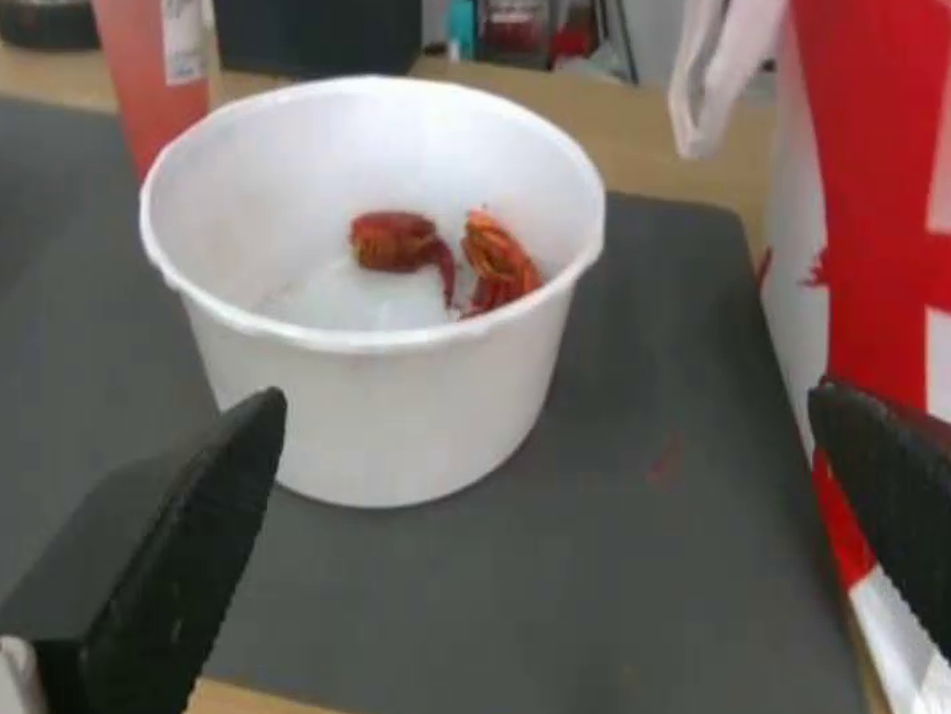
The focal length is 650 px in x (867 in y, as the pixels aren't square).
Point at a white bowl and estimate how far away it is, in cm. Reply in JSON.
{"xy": [409, 411], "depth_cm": 27.2}
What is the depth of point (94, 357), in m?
0.373
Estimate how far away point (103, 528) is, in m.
0.083
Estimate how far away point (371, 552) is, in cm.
29.7
